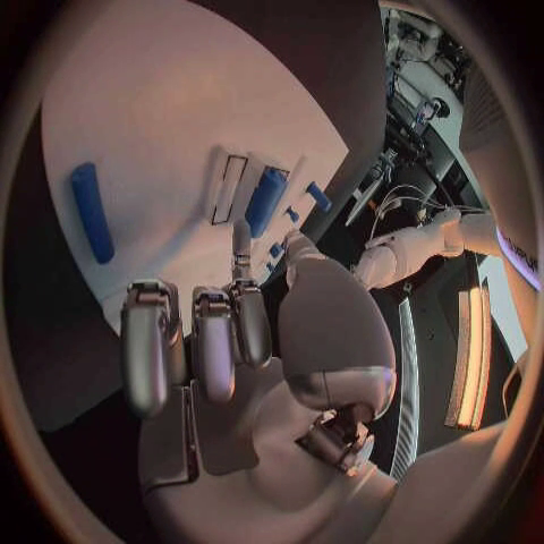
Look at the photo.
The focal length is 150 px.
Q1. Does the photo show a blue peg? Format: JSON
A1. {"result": true}

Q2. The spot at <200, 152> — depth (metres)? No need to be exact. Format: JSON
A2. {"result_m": 0.09}

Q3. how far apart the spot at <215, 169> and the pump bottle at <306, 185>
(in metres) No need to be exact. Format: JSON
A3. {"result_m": null}

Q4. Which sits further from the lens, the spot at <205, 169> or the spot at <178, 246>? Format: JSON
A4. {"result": "spot at <178, 246>"}

